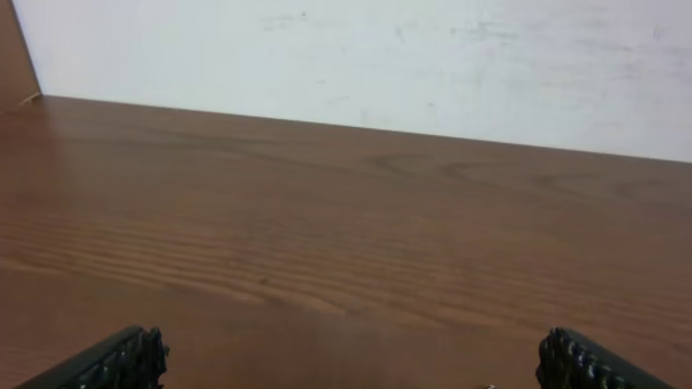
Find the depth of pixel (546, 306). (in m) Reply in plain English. Pixel (546, 306) is at a depth of 0.335m.
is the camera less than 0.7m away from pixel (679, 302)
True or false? true
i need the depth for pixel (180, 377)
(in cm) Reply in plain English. Looking through the camera, pixel (180, 377) is about 26.7cm away.
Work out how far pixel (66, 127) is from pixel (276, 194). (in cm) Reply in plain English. The estimated distance from pixel (276, 194) to pixel (66, 127) is 32.1cm.
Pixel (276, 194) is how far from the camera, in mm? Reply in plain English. Pixel (276, 194) sits 454mm from the camera.
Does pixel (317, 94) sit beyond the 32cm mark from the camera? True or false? true
